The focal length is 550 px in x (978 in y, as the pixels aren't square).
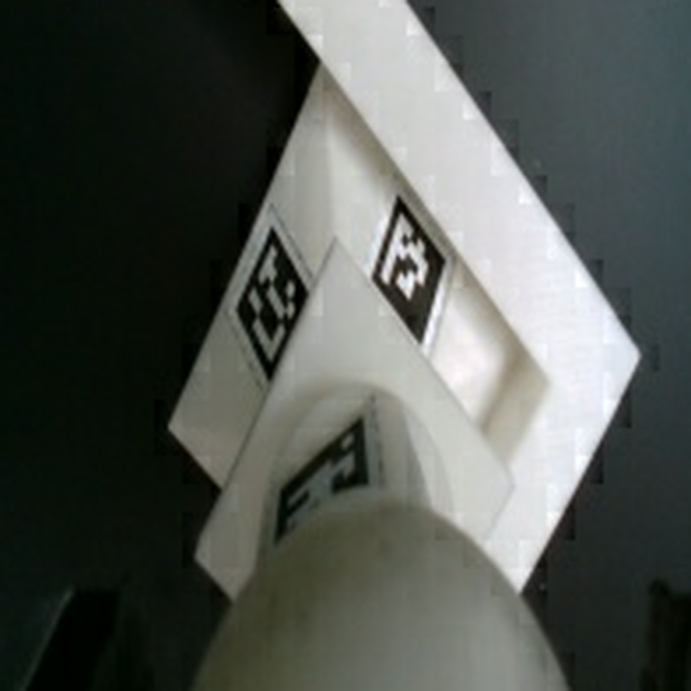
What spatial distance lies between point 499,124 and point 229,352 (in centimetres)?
9.9

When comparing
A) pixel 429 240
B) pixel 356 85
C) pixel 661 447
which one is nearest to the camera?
pixel 356 85

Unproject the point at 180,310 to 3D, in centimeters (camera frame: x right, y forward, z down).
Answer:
(-5.6, 19.0, -0.7)

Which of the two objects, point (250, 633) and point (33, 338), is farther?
point (33, 338)

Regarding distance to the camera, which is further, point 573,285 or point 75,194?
point 75,194

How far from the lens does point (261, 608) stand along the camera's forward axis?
0.226 feet

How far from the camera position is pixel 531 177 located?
18.7 centimetres

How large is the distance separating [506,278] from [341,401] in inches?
2.48

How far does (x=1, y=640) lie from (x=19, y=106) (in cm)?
11.1

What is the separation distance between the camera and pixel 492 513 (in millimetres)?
137

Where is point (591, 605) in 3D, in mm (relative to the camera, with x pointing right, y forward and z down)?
(96, 215, 57)

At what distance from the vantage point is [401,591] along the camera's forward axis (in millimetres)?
64

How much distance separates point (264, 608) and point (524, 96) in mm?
148

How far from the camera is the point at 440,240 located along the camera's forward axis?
0.581 feet

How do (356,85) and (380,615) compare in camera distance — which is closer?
(380,615)

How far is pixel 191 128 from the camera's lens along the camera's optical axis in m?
0.180

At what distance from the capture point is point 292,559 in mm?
72

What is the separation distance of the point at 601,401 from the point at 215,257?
0.415 ft

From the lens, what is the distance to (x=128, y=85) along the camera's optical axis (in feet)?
0.583

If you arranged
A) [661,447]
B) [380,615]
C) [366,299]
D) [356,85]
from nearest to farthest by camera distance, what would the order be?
[380,615], [366,299], [356,85], [661,447]

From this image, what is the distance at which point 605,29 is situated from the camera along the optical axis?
17.9cm

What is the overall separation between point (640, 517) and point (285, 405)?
152 mm

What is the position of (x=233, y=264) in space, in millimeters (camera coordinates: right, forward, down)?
(-38, 188, -15)
